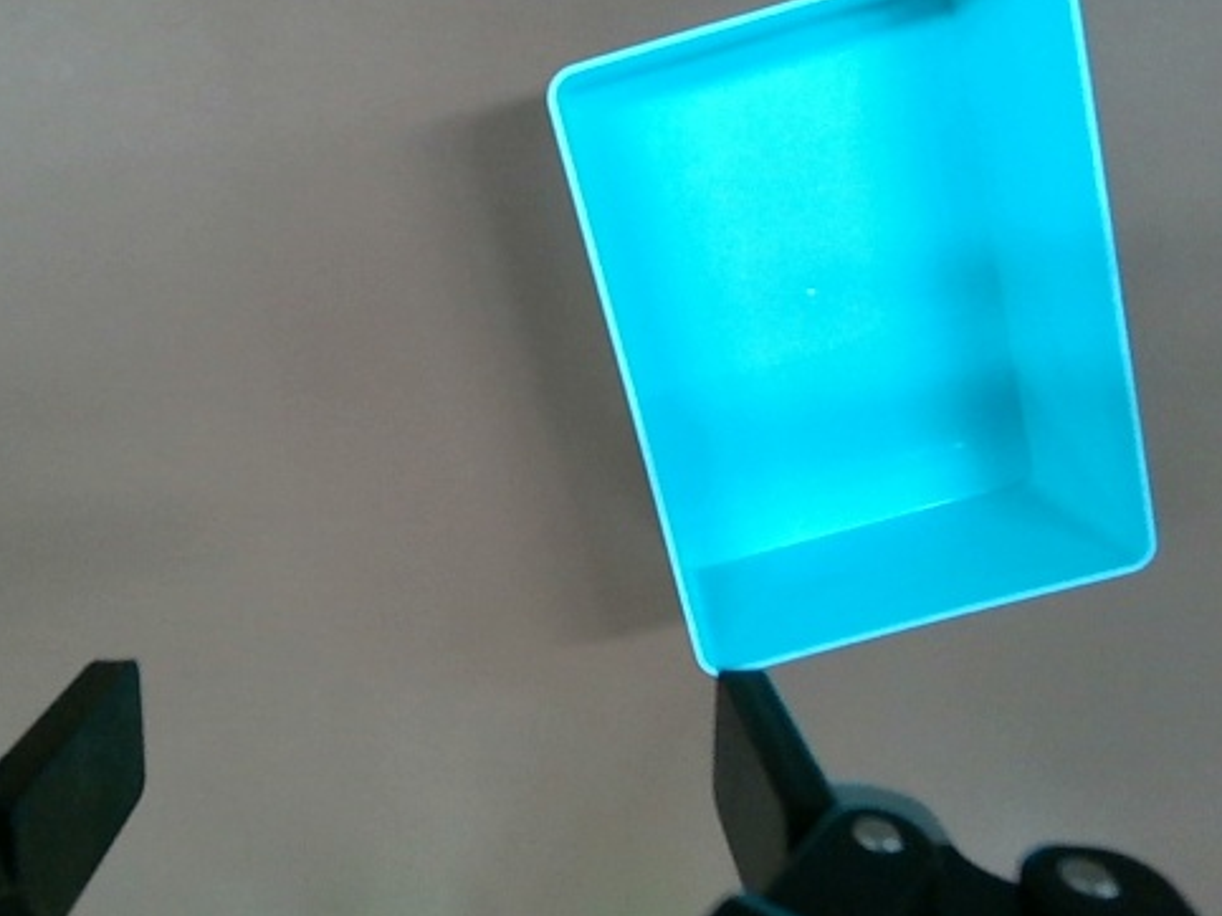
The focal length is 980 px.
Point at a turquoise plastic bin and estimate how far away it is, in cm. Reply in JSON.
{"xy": [841, 201], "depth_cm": 55.3}
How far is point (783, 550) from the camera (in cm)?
59.4
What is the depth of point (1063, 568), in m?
0.502
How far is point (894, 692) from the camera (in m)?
0.622
